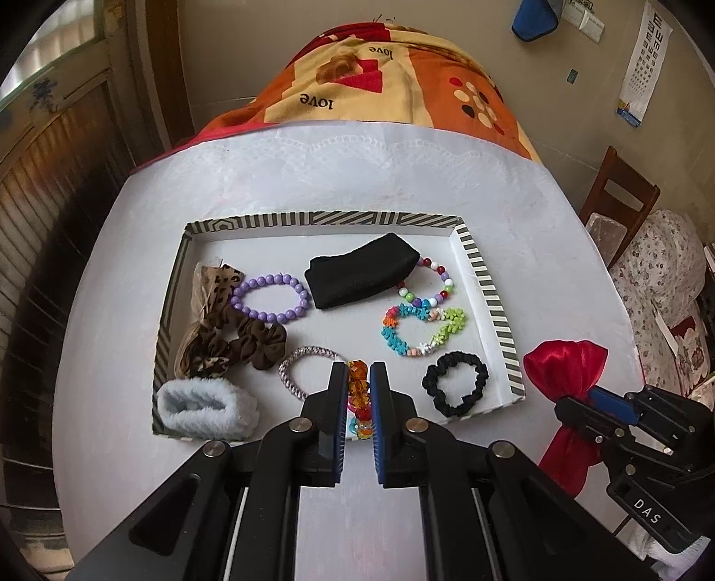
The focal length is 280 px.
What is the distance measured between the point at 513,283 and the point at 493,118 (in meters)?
0.367

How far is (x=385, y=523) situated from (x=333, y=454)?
18.7cm

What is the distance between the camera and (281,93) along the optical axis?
0.389m

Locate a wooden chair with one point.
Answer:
[620,198]

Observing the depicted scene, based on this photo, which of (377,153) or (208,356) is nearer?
(208,356)

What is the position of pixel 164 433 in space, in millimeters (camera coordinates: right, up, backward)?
(-158, -115, -166)

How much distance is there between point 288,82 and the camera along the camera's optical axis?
16.14 inches

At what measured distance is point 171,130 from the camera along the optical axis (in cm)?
51.2

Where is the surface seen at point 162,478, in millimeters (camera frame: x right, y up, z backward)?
(-180, -170, -165)

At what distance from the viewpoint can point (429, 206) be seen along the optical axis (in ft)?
1.172

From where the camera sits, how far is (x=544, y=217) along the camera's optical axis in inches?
15.68

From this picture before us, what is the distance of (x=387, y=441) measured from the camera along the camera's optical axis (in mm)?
73

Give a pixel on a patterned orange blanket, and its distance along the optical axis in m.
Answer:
(388, 84), 0.382 m

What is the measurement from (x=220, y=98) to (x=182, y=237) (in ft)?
1.829

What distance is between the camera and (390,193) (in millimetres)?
348

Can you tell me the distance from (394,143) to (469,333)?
27.6cm

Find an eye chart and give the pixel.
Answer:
(643,61)

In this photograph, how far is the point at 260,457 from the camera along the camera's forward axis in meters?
0.064

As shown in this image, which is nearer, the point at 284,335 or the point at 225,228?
the point at 284,335

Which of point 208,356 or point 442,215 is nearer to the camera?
point 208,356
